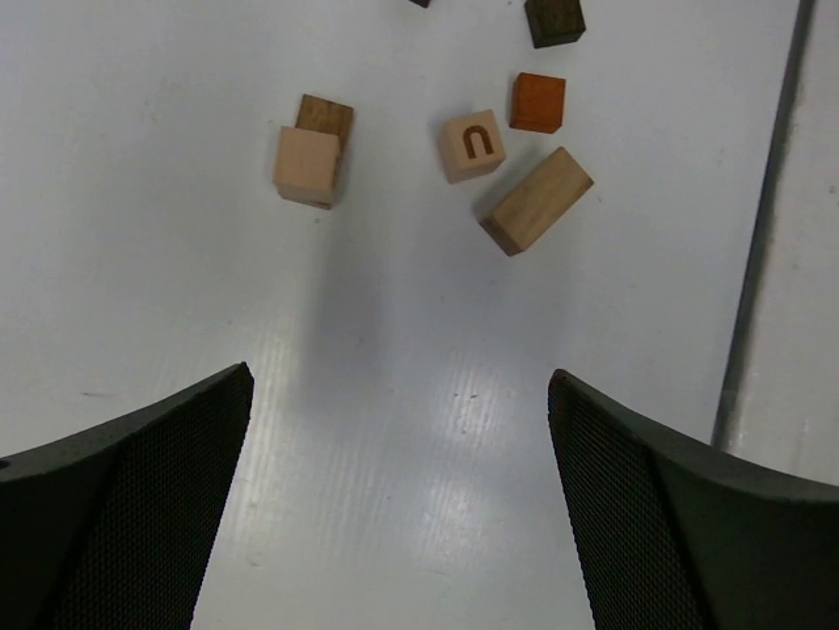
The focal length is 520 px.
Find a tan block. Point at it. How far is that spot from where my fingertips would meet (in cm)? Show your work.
Where the fingertips would meet: at (397, 379), depth ~ 14.9 cm
Tan block: at (307, 163), depth ~ 26.2 cm
Forward = object depth - fingertip depth = 26.2 - 14.9 = 11.3 cm
Right of the fingertips ~ -5.1 cm
Down from the fingertips ~ -9.7 cm
Distance = sqrt(forward**2 + right**2 + down**2) = sqrt(11.3**2 + (-5.1)**2 + (-9.7)**2) = 15.7 cm
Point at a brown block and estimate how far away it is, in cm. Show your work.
Location: (557, 183)
Edges: (497, 242), (577, 164)
Span in the image = sqrt((577 - 497)**2 + (242 - 164)**2) = 112 px
True span ~ 6.3 cm
Distance from the camera = focal length * true span / span in the image = 520 * 6.3 / 112 = 29.2 cm
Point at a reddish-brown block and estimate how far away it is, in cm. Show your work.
Location: (538, 95)
Edges: (535, 131), (540, 76)
Span in the image = sqrt((540 - 535)**2 + (131 - 76)**2) = 55 px
True span ~ 3.2 cm
Distance from the camera = focal length * true span / span in the image = 520 * 3.2 / 55 = 30.3 cm
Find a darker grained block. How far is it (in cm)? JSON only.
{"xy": [557, 22], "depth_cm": 31.0}
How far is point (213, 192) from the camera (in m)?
0.30
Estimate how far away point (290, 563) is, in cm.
30.3
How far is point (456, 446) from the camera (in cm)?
31.6
